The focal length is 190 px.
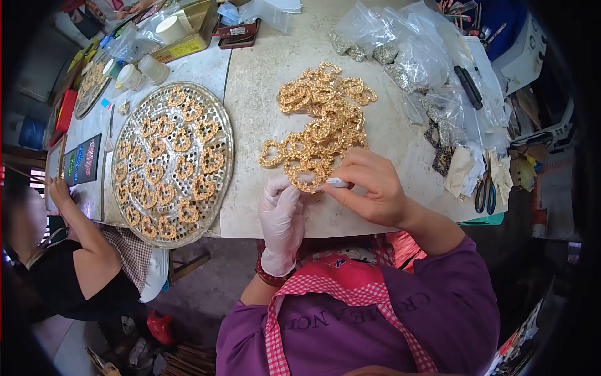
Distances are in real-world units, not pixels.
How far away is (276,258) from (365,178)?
173mm

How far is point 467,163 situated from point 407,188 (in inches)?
6.52

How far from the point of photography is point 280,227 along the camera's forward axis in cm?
25.2

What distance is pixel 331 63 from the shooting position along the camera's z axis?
332 millimetres

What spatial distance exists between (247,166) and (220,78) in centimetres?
20.9

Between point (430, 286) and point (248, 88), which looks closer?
point (430, 286)

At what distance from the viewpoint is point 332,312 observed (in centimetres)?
22.0

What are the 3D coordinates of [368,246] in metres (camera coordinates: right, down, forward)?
(0.181, 0.138, 0.427)

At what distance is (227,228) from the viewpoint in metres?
0.329

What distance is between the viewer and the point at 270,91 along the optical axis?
1.109ft

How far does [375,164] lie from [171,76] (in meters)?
0.488

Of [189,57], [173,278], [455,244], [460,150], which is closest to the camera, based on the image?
[455,244]

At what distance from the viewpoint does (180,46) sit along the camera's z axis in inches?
11.92

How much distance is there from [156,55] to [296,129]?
410mm

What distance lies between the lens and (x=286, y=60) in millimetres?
340

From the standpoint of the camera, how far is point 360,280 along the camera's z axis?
0.831ft

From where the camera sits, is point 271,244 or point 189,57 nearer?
point 271,244

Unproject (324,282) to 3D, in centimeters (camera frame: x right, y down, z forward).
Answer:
(4.3, 13.0, 24.7)

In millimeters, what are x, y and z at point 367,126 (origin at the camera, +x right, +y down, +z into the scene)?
(139, -119, 333)

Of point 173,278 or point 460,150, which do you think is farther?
point 173,278

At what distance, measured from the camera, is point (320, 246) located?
0.470 m

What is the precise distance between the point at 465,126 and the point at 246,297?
597mm

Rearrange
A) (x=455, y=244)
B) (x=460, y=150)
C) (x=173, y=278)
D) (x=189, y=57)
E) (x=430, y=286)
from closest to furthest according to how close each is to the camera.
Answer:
(x=430, y=286), (x=455, y=244), (x=460, y=150), (x=189, y=57), (x=173, y=278)
